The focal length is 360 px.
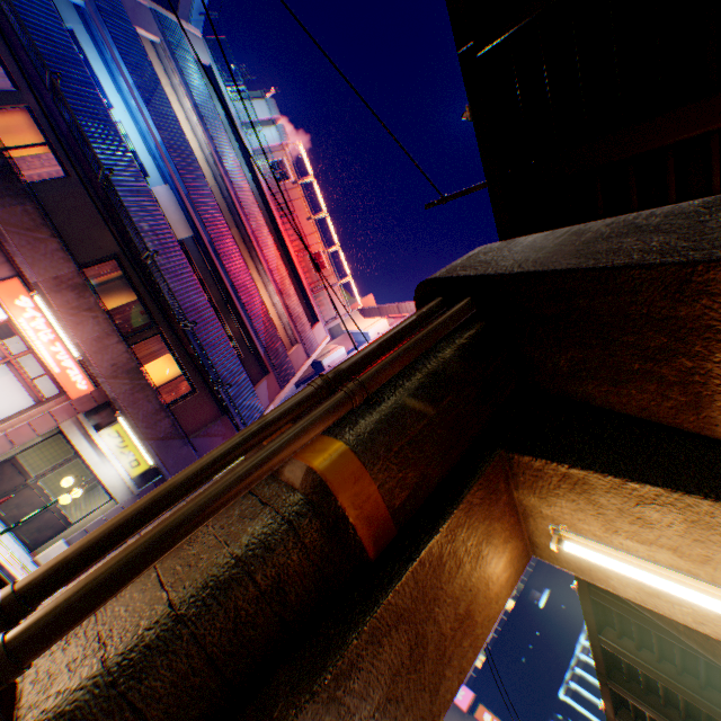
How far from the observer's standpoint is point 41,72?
10.6 m

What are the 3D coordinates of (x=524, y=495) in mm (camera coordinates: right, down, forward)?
(1660, 1363, 3650)

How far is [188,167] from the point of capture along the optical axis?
15516 millimetres

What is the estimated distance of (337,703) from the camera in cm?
232

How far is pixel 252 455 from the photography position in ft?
9.00

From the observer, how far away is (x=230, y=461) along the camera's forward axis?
3.08 meters

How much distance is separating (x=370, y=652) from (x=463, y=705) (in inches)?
1405

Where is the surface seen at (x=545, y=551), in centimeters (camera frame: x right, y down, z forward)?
(198, 204, 385)

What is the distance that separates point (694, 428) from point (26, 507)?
1635 cm

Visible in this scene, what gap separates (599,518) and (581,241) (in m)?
2.75

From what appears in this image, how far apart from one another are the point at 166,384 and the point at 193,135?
1271 cm

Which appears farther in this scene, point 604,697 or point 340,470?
point 604,697

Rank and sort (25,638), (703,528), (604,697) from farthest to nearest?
(604,697) > (703,528) > (25,638)

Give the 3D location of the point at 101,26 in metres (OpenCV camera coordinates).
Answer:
(-9.36, -12.09, 13.05)

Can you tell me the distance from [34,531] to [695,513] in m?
16.3

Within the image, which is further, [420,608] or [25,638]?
[420,608]

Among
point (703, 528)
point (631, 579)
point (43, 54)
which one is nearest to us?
point (703, 528)

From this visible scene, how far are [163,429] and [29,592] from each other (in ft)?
38.4

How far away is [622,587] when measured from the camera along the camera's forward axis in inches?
132

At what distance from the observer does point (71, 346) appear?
37.8 feet

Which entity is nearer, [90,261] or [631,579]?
[631,579]

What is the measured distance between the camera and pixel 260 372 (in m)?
18.5

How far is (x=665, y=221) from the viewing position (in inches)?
135
